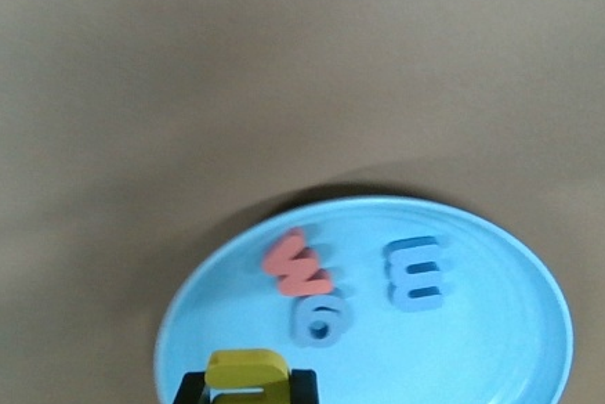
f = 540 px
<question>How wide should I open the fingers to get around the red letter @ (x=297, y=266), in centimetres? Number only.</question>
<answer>2.2</answer>
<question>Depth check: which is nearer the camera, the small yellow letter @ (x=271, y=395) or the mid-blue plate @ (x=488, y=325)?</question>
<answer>small yellow letter</answer>
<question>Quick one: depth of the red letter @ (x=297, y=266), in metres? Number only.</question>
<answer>0.243</answer>
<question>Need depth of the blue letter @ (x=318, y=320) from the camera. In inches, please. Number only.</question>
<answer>10.4</answer>
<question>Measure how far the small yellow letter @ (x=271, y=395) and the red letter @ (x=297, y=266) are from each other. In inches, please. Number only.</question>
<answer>4.0</answer>
